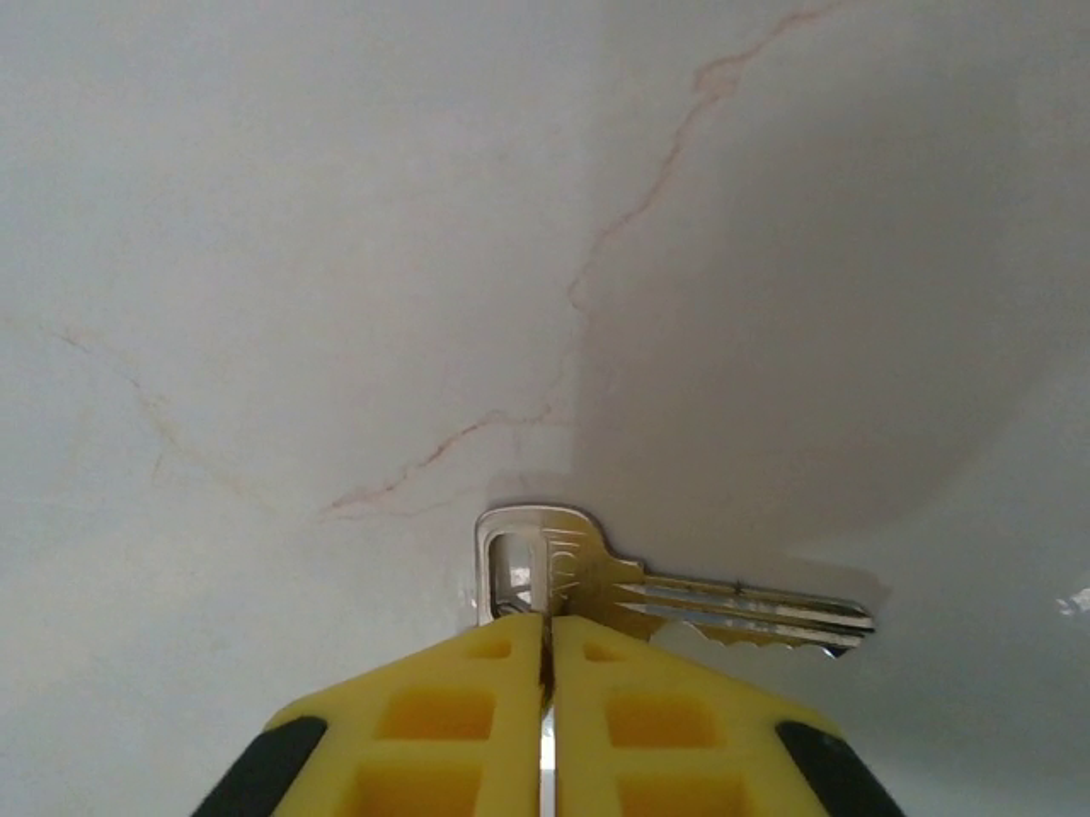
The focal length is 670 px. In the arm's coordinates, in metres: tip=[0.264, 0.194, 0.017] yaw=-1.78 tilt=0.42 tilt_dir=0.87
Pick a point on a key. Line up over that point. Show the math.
Key: at (547, 560)
Where the gripper would land: (564, 627)
Gap right in the picture ~ -0.002 m
Gap up in the picture ~ 0.011 m
Picture right, in the arm's axes = (cos(yaw), sin(yaw)) = (cos(-1.78), sin(-1.78)) = (-0.208, -0.978)
Picture up, in the arm's axes = (-sin(yaw), cos(yaw)) = (0.978, -0.208)
Move = gap right * picture right + gap up * picture up = -0.002 * (-0.208, -0.978) + 0.011 * (0.978, -0.208) = (0.011, 0.000) m
Goal = tip + move = (0.264, 0.194) + (0.011, 0.000) = (0.275, 0.194) m
Distance to move = sqrt(0.011**2 + 0.000**2) = 0.011 m
Lined up to begin with (within 0.02 m)? 0.011 < 0.02, so yes
